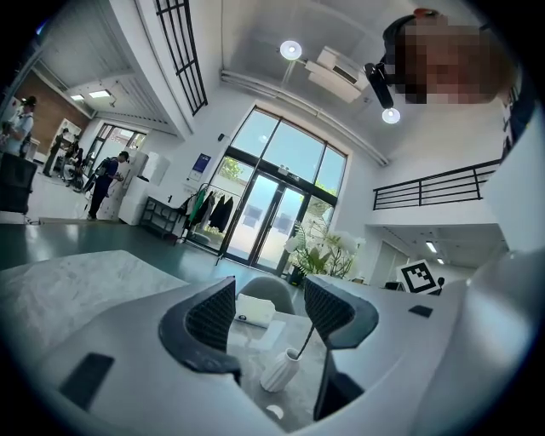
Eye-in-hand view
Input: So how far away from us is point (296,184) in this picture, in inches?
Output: approx. 141.4in
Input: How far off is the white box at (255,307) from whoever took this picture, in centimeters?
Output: approx. 41.9cm
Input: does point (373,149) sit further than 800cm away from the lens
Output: nope
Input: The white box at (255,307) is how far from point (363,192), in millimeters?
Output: approx. 4830mm
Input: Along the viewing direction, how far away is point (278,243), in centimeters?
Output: approx. 346.5cm
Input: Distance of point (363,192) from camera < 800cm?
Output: yep
